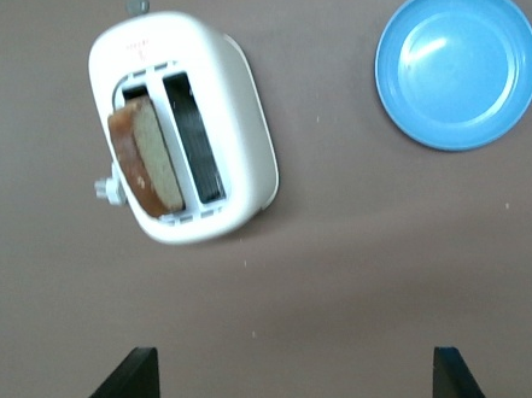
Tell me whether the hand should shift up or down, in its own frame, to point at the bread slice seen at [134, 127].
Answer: Go up.
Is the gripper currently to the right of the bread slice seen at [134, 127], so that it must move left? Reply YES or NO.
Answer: YES.
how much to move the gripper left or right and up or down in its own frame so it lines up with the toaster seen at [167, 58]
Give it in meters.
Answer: Shift 0.141 m left and 0.153 m up.
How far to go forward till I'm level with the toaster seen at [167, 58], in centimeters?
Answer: It's 28.9 cm.
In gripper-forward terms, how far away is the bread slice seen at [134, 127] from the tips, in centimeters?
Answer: Estimated 23.5 cm.
